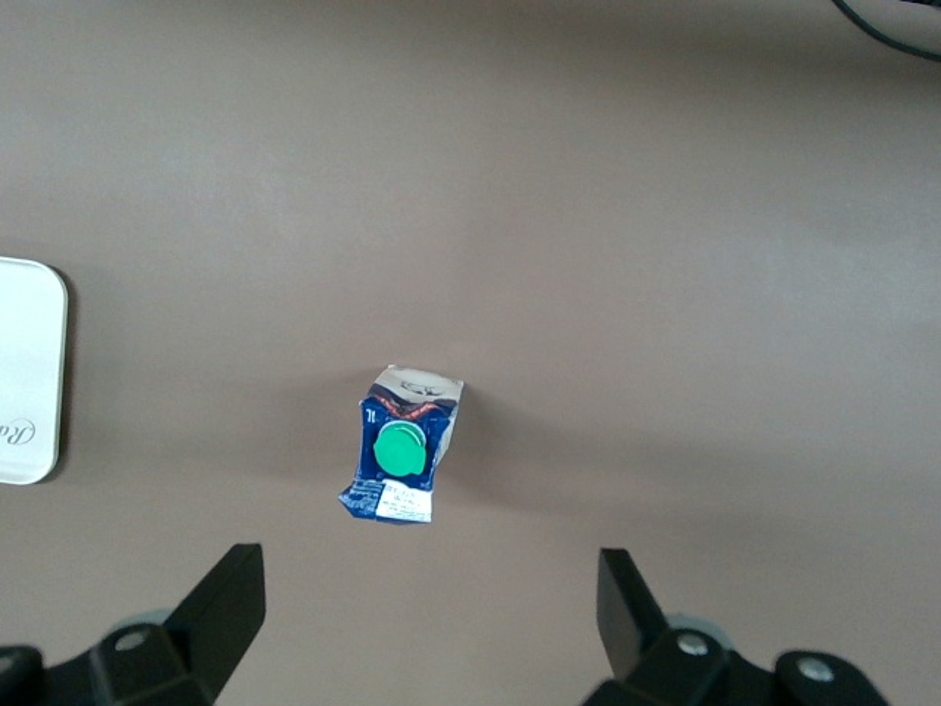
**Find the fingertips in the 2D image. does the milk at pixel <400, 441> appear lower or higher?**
In the 2D image, the milk at pixel <400, 441> appears higher than the fingertips.

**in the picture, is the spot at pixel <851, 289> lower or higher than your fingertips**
The spot at pixel <851, 289> is higher in the picture.

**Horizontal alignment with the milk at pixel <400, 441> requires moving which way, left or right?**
Left for the milk at pixel <400, 441>.

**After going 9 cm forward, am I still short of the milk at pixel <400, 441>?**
Yes

